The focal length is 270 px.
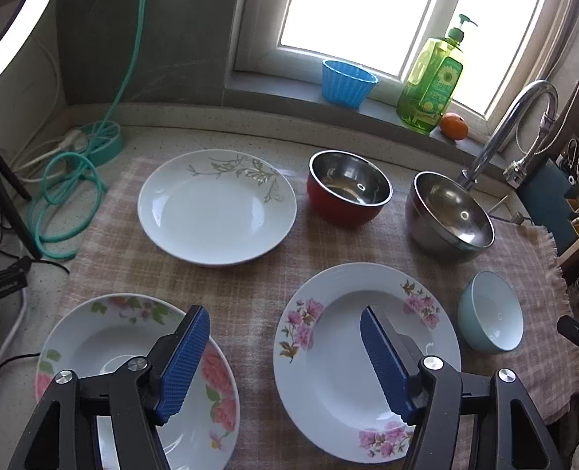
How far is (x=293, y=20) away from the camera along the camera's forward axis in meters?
0.438

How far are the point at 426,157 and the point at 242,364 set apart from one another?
0.542m

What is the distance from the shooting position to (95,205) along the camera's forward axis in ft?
0.988

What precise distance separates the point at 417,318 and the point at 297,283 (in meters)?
0.137

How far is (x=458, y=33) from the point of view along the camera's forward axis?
34.1cm

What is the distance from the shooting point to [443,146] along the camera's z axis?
0.519m

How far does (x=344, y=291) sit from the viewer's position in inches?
10.34

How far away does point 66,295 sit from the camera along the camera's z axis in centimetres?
20.3

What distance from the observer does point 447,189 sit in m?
0.367

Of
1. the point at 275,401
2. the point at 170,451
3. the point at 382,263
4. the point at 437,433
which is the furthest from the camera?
the point at 382,263

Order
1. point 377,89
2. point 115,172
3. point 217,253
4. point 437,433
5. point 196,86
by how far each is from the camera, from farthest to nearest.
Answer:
point 377,89, point 196,86, point 115,172, point 217,253, point 437,433

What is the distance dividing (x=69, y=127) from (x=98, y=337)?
48.6 centimetres

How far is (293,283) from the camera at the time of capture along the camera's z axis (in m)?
0.279

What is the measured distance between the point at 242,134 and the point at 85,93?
35.0 centimetres

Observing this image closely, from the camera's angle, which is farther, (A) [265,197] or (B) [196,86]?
(B) [196,86]

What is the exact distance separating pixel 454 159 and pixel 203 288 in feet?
1.966

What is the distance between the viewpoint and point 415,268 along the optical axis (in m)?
0.328

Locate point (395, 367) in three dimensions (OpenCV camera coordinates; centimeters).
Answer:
(3.4, 4.2, 7.5)

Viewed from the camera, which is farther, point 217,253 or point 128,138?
point 128,138

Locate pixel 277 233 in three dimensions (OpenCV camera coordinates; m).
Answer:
(-0.013, -0.002, 0.291)

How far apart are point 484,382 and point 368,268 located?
0.221 metres

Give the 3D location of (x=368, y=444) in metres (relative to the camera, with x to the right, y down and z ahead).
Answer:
(0.067, 0.176, 0.172)

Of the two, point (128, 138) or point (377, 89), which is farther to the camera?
point (377, 89)
